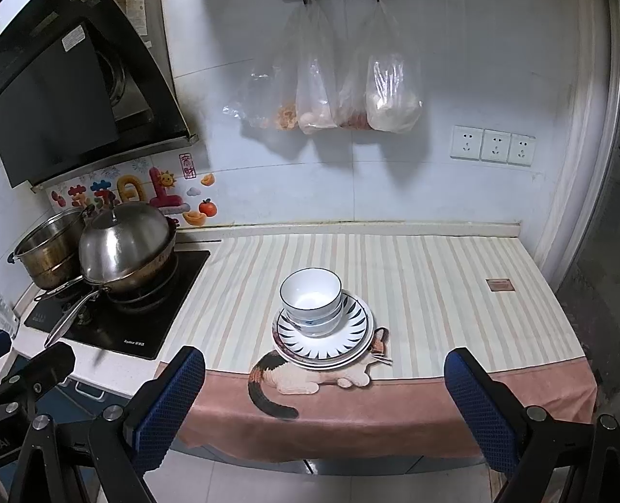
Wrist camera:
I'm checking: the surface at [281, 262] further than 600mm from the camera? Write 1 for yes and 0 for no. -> 1
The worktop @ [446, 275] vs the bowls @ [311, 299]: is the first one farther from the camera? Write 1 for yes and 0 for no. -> 1
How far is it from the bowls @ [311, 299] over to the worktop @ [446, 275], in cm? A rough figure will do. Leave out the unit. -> 37
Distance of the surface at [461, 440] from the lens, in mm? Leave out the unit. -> 431
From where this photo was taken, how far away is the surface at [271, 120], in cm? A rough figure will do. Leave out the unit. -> 62
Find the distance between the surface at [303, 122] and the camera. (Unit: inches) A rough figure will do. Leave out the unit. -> 23
